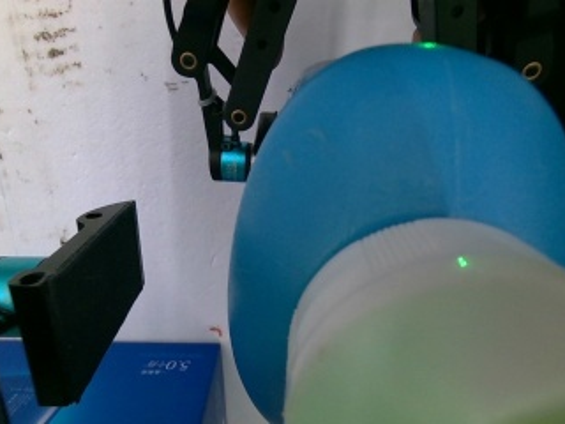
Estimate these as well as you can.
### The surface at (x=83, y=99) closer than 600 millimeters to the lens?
yes

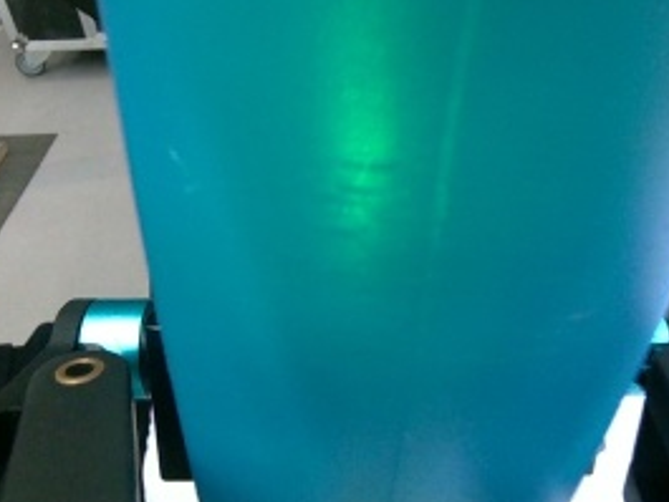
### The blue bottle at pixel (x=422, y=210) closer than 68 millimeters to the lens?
yes

